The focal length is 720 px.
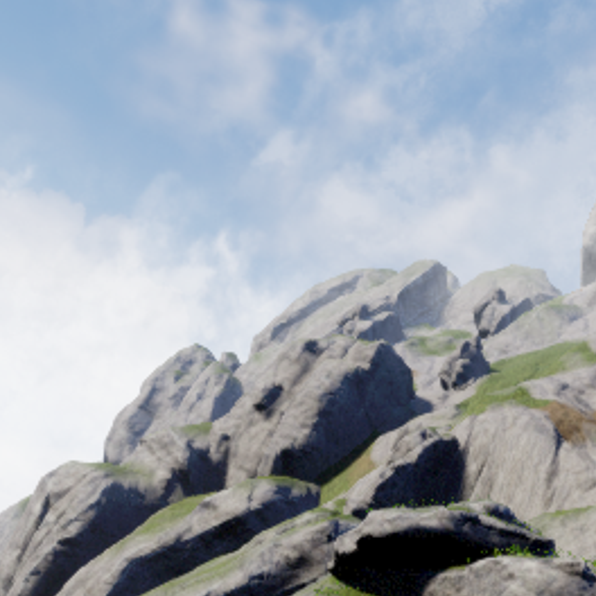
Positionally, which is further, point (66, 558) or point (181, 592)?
point (66, 558)

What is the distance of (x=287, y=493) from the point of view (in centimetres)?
6539

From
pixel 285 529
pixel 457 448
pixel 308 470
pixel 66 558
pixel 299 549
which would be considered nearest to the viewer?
pixel 299 549

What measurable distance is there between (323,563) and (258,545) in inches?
175

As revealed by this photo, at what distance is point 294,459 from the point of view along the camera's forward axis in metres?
71.8

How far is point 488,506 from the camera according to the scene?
34.1 m

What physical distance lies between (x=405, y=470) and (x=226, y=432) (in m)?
26.8

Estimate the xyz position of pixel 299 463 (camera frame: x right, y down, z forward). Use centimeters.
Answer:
(11, 1729, 7181)

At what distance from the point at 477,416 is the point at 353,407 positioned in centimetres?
1834

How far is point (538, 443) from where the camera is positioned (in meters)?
55.6

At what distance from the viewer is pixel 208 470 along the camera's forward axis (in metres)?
73.9

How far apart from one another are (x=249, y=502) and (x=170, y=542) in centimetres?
797

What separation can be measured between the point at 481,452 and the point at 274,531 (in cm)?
1957

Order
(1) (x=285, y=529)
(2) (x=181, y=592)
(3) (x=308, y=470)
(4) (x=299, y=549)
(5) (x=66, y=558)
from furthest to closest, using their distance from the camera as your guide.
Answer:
(3) (x=308, y=470), (5) (x=66, y=558), (1) (x=285, y=529), (4) (x=299, y=549), (2) (x=181, y=592)

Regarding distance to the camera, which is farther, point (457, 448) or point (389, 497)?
point (457, 448)

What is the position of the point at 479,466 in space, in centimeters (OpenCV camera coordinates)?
(1445, 1376, 5677)

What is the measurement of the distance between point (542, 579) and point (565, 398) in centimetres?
4073

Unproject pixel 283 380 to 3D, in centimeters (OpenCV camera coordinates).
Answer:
(-168, 971, 7958)

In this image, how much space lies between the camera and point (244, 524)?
62.5 meters

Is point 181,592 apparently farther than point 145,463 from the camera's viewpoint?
No

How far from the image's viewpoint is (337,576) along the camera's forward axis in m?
33.8

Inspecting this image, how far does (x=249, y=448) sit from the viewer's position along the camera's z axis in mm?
74046

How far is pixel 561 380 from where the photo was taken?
2778 inches
